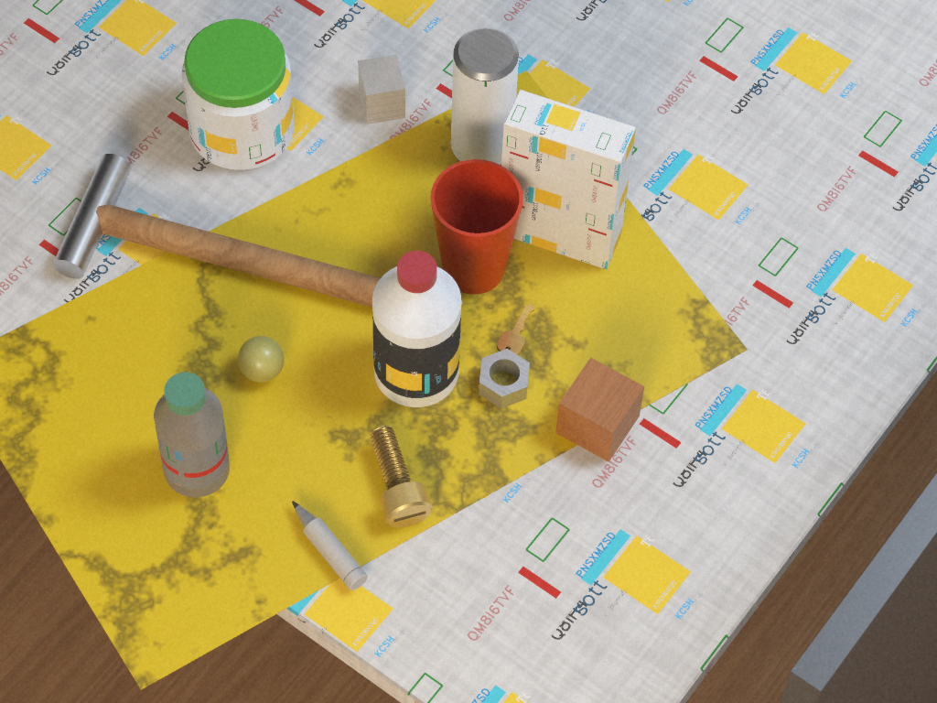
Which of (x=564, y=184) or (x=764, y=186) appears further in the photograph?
(x=764, y=186)

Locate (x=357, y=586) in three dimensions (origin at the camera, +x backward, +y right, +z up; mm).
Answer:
(-1919, -85, -180)

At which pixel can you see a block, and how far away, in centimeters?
(382,89), 211.1 centimeters

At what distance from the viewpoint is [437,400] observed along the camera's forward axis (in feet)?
6.579

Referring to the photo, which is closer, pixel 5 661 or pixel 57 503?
pixel 57 503

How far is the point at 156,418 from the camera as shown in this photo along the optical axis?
189.2 centimetres

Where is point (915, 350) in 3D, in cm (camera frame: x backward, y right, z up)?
(-204.3, 36.5, 0.1)

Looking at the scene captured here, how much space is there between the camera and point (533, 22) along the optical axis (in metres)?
2.203

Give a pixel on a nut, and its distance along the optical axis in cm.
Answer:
(508, 365), 201.4 cm

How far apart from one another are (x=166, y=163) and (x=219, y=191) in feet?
0.178

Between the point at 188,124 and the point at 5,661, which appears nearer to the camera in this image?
the point at 188,124

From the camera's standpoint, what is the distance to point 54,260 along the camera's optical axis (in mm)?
2044

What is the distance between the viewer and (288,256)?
2045 mm

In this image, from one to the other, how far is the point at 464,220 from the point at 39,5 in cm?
44.6

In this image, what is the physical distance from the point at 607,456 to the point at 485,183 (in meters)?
0.242

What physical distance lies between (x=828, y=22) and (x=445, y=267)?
43.6 centimetres

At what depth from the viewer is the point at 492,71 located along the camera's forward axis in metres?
2.008

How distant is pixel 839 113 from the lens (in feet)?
7.087

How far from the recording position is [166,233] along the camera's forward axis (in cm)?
205.4
